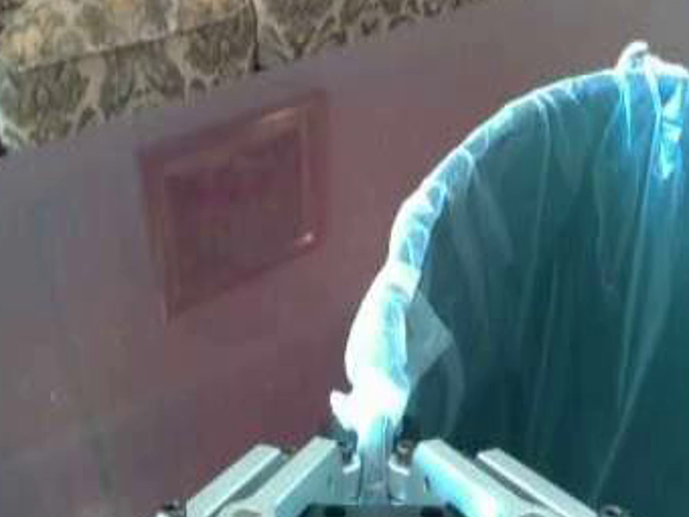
Which is closer to the camera if you compare the point at 428,51 and the point at 221,351?
Options: the point at 428,51 | the point at 221,351
the point at 221,351
Which is closer to the camera if you compare the point at 17,309 and the point at 100,436?
Options: the point at 17,309 | the point at 100,436
the point at 100,436
Which is closer to the camera if you compare the point at 45,171 and the point at 148,361?
Options: the point at 148,361 | the point at 45,171
the point at 148,361
If you measured straight from the point at 148,361 to the point at 428,51 with a ruler, what would you get?
Options: 2.567 m | 1.286 m | 0.323 m | 0.644 m
0.644 m
How far from the camera would you say the point at 140,363 is?
Options: 0.658 m | 1.162 m
0.658 m
